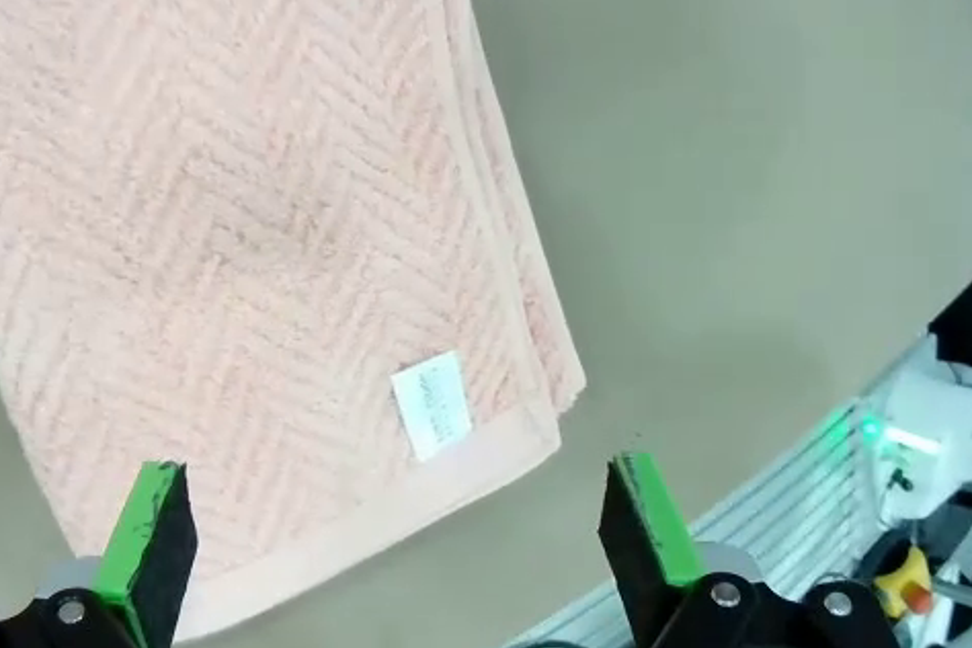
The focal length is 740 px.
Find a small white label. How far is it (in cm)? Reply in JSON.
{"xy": [431, 402], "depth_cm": 27.1}
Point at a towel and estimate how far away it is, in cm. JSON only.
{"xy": [232, 195], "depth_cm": 23.5}
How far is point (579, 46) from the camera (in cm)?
36.6
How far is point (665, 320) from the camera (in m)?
0.405
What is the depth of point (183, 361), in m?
0.232
